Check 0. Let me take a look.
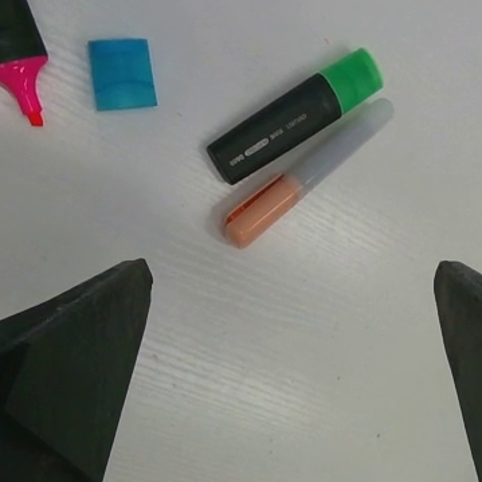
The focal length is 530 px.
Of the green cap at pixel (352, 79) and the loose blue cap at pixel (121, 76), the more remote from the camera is the green cap.
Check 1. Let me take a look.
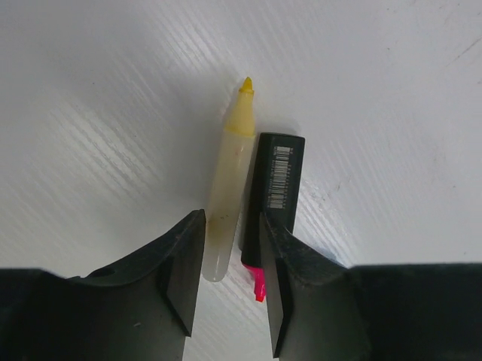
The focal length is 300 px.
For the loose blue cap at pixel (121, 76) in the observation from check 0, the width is 1.1 inches.
